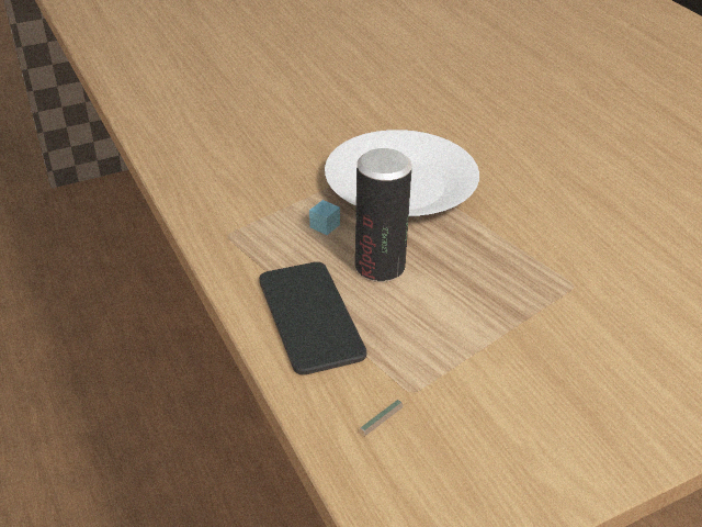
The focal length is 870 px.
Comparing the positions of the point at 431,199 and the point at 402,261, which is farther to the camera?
the point at 431,199

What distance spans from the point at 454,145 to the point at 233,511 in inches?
31.43

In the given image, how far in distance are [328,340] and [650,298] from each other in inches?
13.31

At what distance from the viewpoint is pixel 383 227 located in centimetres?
85.1

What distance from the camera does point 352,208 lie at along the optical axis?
3.285 feet

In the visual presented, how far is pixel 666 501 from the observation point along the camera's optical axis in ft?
2.363

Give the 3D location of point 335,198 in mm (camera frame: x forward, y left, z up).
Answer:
(1016, 18, 76)

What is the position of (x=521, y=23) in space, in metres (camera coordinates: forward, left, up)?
(1.397, -0.275, 0.386)

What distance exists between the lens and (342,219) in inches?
38.77

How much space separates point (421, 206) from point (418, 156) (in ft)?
0.331

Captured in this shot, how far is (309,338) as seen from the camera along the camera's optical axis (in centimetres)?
82.5

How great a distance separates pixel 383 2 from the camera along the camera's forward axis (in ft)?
4.762

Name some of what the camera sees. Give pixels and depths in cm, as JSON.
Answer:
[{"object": "plate", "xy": [432, 171], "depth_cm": 105.4}, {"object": "block", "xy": [325, 217], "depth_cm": 94.8}, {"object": "can", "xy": [382, 213], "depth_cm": 84.1}]

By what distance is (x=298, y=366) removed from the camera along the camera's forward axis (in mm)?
797

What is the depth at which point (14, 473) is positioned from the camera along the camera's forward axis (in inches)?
61.76

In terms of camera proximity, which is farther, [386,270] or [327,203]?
[327,203]

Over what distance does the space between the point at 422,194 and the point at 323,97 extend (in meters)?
0.267
